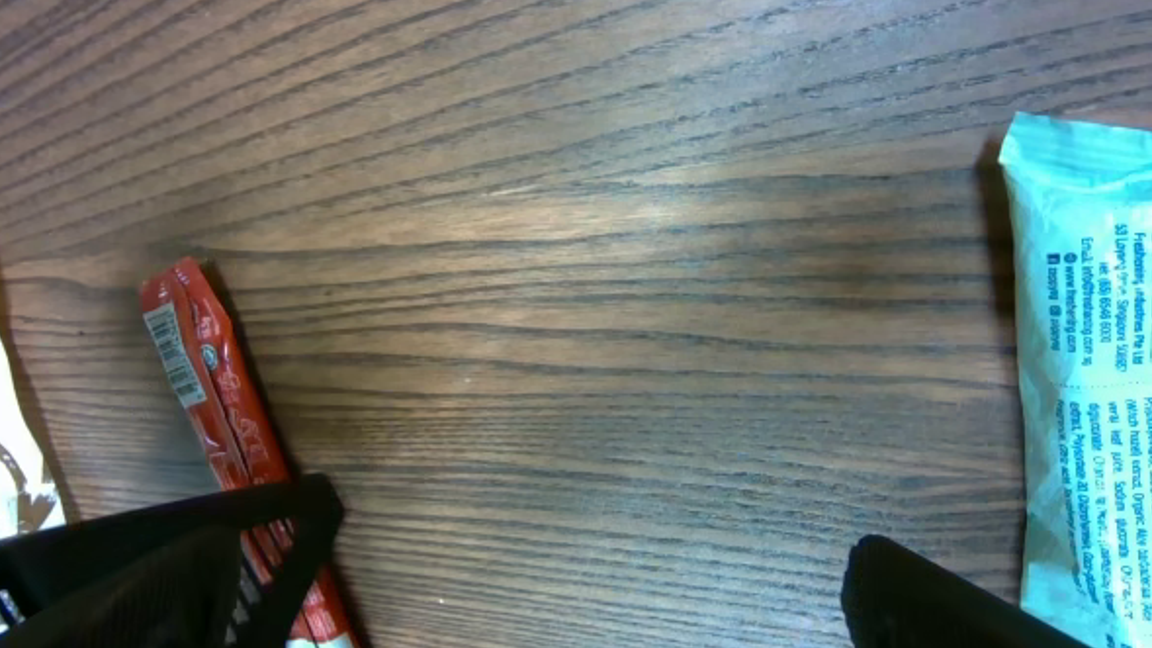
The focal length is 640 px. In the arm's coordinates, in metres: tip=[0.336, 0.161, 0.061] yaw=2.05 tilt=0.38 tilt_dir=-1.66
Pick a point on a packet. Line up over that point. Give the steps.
Packet: at (1090, 171)
Where the gripper would land: (633, 414)
Gap right in the picture ≈ 0.077 m
Gap up in the picture ≈ 0.058 m
Picture right, in the arm's axes = (cos(yaw), sin(yaw)) = (cos(2.05), sin(2.05)) = (-0.461, 0.887)
Picture up, in the arm's axes = (-sin(yaw), cos(yaw)) = (-0.887, -0.461)
Move = gap right × picture right + gap up × picture up = 0.077 × (-0.461, 0.887) + 0.058 × (-0.887, -0.461) = (-0.087, 0.042) m
Target = tip + move = (0.336, 0.161) + (-0.087, 0.042) = (0.249, 0.203) m
Distance to move = √((-0.087)² + 0.042²) = 0.097 m
Already lined up (within 0.02 m)? 0.097 ≥ 0.02, so no
